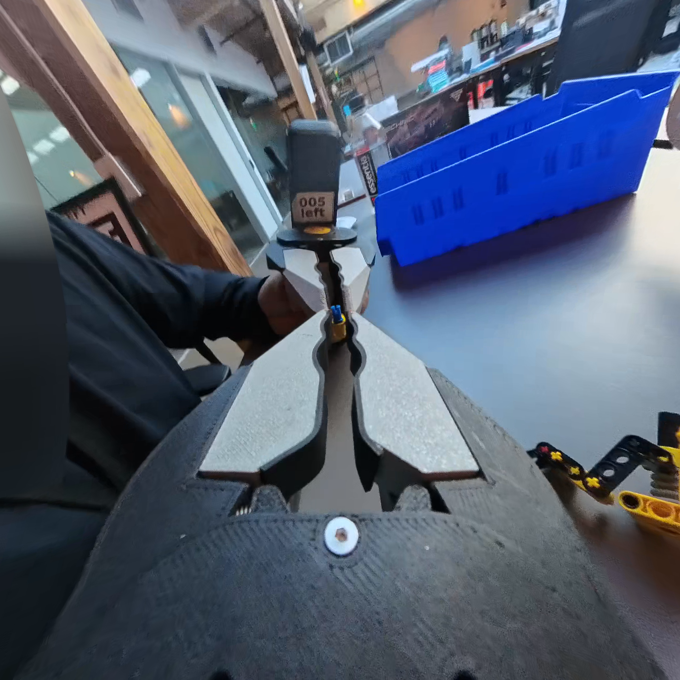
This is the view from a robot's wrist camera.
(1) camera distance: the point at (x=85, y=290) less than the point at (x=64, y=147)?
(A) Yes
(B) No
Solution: A
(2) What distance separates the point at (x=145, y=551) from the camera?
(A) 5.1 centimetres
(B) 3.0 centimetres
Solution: A
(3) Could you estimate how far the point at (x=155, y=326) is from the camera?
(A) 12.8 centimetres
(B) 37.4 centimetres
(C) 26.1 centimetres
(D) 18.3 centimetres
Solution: B
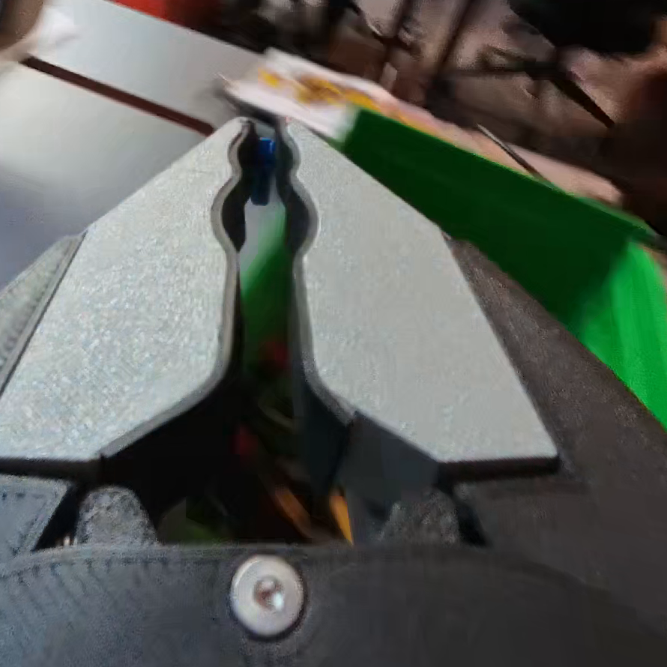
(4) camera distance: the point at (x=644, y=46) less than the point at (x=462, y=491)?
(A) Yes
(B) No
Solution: B
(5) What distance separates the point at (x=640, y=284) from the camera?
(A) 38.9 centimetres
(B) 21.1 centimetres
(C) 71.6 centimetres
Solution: A
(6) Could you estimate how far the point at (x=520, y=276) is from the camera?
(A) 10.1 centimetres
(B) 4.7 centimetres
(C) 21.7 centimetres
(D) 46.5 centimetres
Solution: D
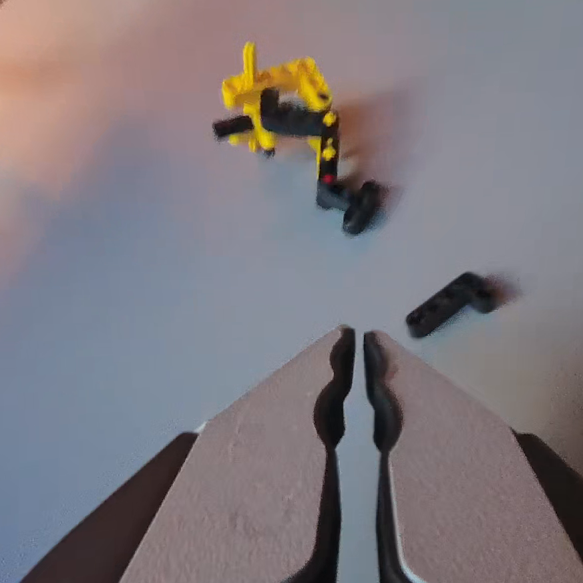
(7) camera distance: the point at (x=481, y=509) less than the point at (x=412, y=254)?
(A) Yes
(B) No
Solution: A
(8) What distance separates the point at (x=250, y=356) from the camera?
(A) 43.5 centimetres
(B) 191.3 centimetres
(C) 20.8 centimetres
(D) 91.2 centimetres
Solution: C
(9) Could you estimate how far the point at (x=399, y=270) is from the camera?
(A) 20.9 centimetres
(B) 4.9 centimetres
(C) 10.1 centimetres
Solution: A
